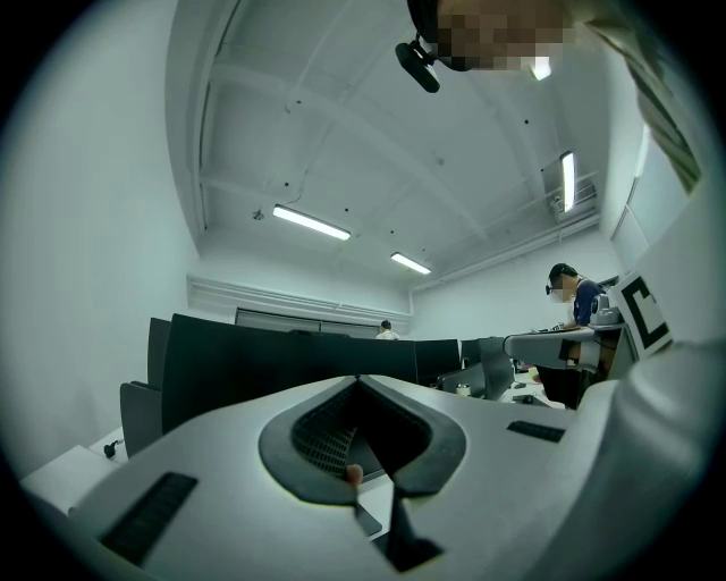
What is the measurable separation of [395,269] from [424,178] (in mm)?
2691

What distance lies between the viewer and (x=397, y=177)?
2241 millimetres

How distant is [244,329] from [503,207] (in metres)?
4.03

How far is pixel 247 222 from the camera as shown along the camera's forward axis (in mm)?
2752

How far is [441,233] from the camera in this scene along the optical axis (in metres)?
3.32

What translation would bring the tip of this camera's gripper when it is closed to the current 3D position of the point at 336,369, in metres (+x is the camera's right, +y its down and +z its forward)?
(-0.058, 0.097, 0.205)

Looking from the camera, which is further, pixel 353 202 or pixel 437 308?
pixel 437 308

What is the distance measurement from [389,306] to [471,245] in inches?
101.37

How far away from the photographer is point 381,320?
4.30m

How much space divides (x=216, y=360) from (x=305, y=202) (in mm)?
2920

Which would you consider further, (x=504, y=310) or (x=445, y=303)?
(x=445, y=303)

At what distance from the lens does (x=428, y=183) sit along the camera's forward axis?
215.3 cm

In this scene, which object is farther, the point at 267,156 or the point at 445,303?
the point at 445,303

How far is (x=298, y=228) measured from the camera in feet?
10.04

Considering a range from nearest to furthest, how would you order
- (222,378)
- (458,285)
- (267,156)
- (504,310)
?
(222,378) → (267,156) → (504,310) → (458,285)

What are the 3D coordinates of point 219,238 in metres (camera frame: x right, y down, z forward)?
(-2.693, -1.012, 2.619)

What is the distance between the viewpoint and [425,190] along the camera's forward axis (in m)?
2.42

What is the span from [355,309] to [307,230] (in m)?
1.89

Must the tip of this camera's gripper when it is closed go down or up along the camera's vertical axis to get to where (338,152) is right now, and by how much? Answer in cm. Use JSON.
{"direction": "up", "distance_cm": 188.2}

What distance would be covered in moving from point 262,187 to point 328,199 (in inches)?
41.70

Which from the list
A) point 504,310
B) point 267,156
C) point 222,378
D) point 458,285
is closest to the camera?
point 222,378

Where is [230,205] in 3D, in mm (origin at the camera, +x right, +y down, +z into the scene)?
(-2259, -1491, 2347)

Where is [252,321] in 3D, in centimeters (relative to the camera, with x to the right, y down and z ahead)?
(-207.8, 56.0, 291.0)

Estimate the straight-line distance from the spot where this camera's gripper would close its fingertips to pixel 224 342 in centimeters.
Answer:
25.9

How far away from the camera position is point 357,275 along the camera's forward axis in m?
4.21

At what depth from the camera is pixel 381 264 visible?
4364 mm

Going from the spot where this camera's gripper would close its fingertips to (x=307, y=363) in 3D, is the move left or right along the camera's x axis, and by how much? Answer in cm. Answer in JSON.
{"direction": "left", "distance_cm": 10.6}
